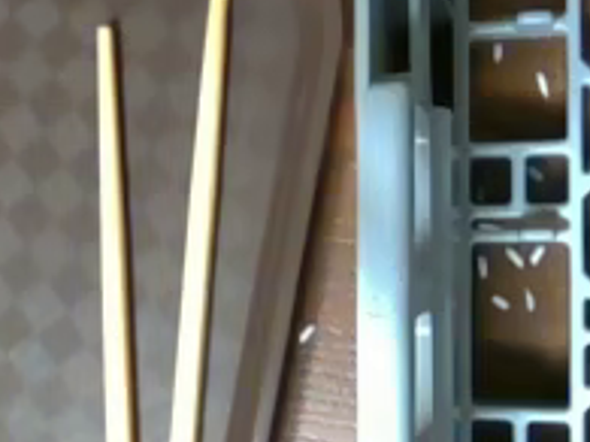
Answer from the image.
How much distance separates the camera from pixel (52, 195)? Tell me briefly.
Answer: Close to 292 mm.
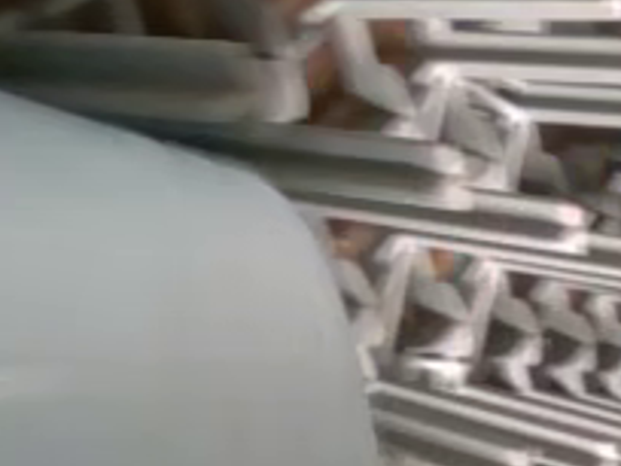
How much distance separates the camera from pixel (98, 339)? Tell me briefly.
Answer: Close to 92 mm.
